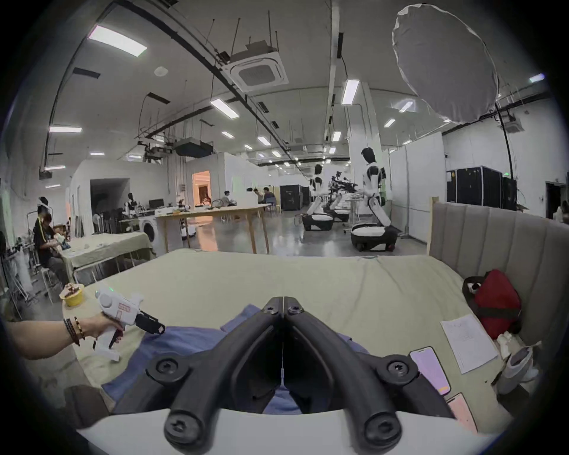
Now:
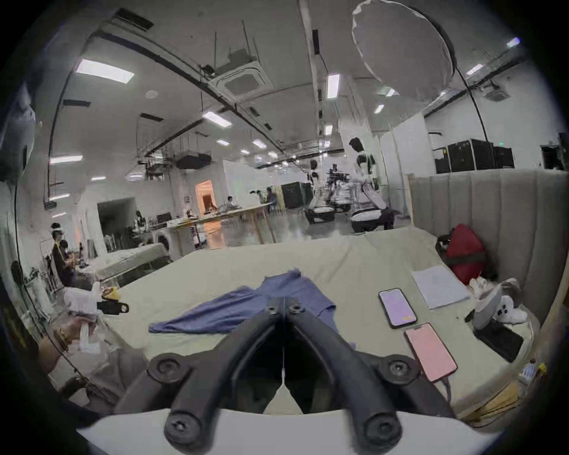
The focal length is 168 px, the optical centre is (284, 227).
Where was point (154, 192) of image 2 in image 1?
[150, 176]
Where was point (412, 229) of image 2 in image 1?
[429, 259]
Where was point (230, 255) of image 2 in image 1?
[217, 263]
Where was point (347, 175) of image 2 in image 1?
[355, 186]
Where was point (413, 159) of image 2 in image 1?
[424, 178]
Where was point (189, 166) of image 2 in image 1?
[190, 154]
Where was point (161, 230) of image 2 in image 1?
[149, 218]
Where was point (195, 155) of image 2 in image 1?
[197, 143]
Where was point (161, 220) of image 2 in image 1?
[152, 206]
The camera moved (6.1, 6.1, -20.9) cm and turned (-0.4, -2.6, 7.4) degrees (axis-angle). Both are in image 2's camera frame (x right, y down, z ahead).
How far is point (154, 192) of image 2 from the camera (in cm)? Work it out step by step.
Same point in image 1: (150, 176)
Lens distortion: too large to triangulate
Depth ≈ 615.8 cm
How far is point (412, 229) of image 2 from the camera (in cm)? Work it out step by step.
Same point in image 1: (429, 259)
Lens distortion: too large to triangulate
Depth ≈ 90.5 cm
